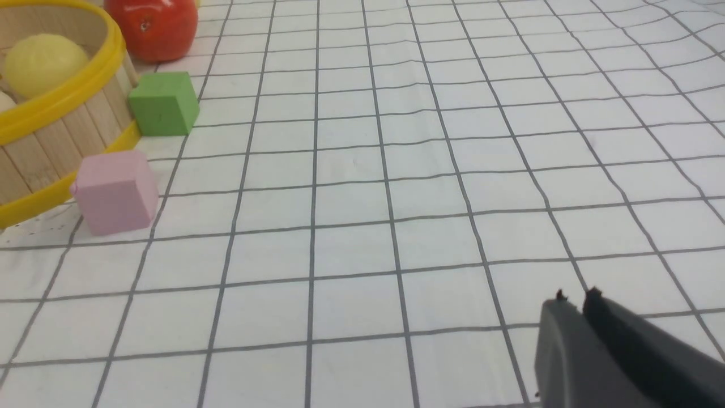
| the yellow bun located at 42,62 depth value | 36.2 centimetres |
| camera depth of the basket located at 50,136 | 31.4 centimetres |
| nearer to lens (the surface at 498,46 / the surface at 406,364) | The surface at 406,364 |
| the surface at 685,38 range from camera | 45.8 centimetres |
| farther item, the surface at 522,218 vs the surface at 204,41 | The surface at 204,41 |
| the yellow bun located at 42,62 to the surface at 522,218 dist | 34.4 centimetres |
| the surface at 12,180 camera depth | 30.9 centimetres |
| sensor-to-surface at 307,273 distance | 28.3 centimetres |
